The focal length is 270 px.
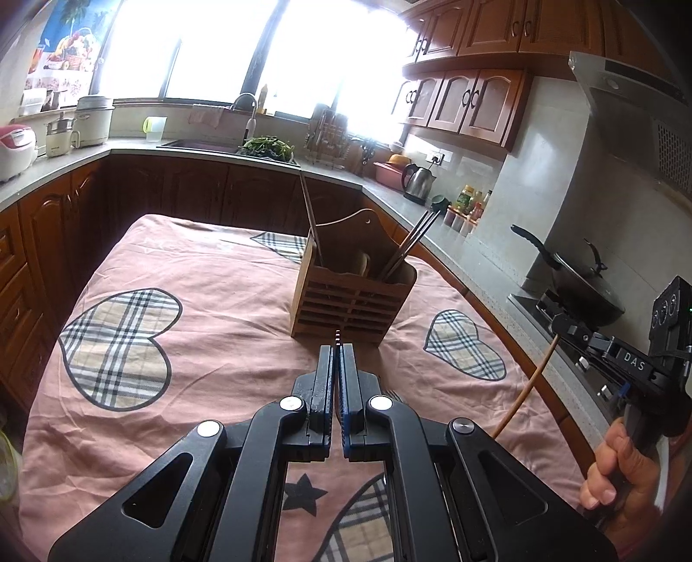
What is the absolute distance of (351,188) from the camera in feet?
4.496

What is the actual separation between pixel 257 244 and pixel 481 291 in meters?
0.570

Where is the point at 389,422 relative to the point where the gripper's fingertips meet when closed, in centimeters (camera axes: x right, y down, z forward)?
(1.6, 0.5, -6.3)

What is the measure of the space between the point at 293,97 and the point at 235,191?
0.997 m

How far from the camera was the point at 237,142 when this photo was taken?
151.5cm

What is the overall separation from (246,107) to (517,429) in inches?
77.80

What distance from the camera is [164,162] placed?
1.031 meters

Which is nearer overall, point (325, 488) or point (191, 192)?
point (325, 488)

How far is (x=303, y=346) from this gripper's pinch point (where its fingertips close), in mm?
237

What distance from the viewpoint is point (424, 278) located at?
2.220 ft

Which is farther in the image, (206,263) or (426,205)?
(426,205)

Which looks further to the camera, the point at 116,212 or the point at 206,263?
the point at 116,212

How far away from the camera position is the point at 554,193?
2.158 feet

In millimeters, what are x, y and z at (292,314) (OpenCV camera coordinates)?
(-59, 45, 387)

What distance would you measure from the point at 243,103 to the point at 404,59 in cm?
114.1

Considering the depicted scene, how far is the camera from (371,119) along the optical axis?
6.030 ft

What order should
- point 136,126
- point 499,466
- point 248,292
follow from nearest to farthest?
1. point 499,466
2. point 248,292
3. point 136,126

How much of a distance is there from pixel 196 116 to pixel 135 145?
1.691 ft

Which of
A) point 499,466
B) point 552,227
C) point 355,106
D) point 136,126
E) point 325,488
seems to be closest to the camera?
point 499,466

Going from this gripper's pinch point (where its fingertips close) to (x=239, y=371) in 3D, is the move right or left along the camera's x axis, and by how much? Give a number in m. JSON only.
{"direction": "left", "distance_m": 0.108}

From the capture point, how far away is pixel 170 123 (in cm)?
130.9

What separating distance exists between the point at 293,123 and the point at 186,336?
1712 mm

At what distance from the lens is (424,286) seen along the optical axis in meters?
0.639

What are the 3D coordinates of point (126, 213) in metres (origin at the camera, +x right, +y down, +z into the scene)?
(-1.123, -0.383, 1.095)

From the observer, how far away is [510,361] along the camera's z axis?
46.0 centimetres

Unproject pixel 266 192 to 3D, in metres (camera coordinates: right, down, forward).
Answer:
(-0.340, -0.467, 1.286)

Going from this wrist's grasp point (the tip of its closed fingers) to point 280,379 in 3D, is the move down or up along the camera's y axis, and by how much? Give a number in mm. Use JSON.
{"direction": "down", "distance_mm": 78}
